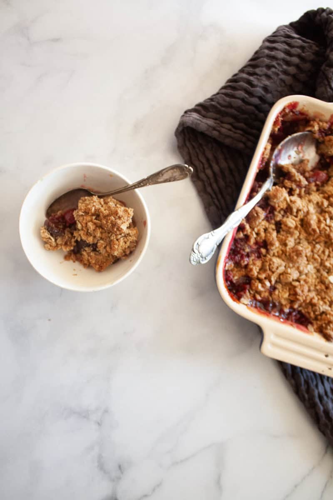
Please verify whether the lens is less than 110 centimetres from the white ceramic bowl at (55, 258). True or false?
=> true
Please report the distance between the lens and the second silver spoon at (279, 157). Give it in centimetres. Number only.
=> 65
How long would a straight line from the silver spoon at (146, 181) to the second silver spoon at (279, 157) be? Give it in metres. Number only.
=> 0.16
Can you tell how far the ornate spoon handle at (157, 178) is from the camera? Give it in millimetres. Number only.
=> 600
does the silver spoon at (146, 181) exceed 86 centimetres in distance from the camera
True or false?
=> false
